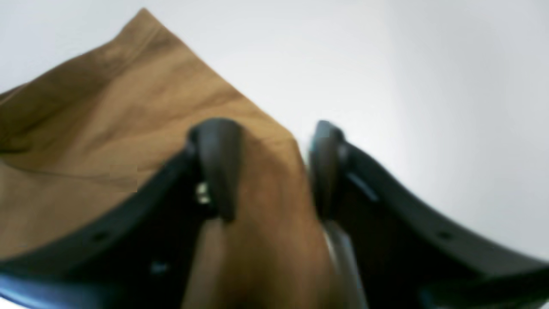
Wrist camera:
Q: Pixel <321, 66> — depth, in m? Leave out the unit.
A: 0.139
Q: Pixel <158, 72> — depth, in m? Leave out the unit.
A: 0.137
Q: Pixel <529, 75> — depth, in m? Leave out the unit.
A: 0.122
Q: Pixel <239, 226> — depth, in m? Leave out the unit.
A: 0.107
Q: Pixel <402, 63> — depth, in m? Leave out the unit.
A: 0.133
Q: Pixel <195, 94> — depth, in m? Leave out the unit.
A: 0.131
